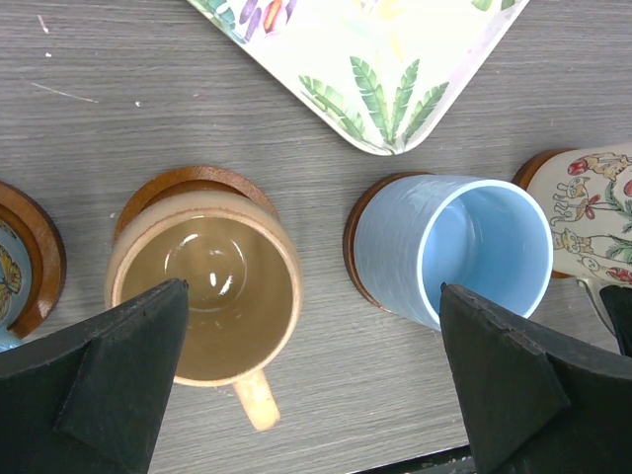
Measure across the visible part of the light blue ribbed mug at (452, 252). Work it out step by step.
Actual size ≈ 13.3 cm
Edges: (344, 245), (552, 260)
Size in the image = √((552 - 344)² + (260 - 245)²) = 209 px
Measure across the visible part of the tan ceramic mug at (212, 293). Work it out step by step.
Actual size ≈ 9.0 cm
Edges: (107, 273), (299, 311)
Size in the image = √((299 - 107)² + (311 - 273)²) = 196 px
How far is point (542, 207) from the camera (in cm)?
31.6
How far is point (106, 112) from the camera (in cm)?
26.6
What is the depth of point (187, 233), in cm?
27.5
